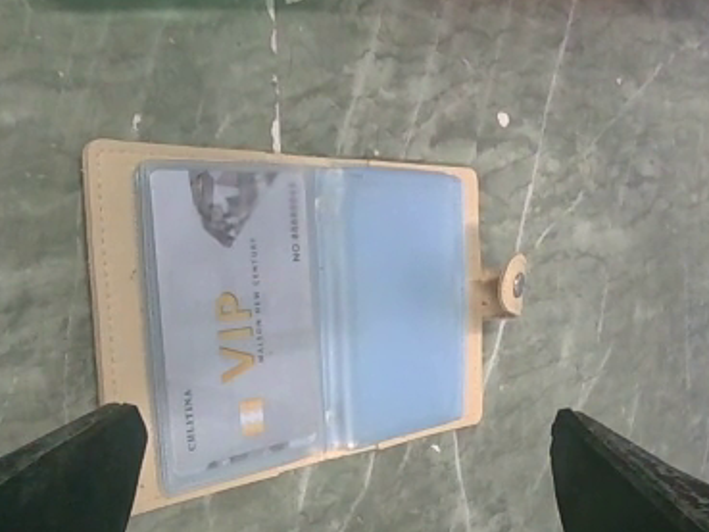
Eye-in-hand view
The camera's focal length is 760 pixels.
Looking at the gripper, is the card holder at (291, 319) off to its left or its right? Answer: Left
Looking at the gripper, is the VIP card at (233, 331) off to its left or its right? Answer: Left
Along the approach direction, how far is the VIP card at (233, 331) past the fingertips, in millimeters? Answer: ~70 mm
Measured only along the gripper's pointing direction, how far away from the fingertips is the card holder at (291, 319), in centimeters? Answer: ~8.3 cm
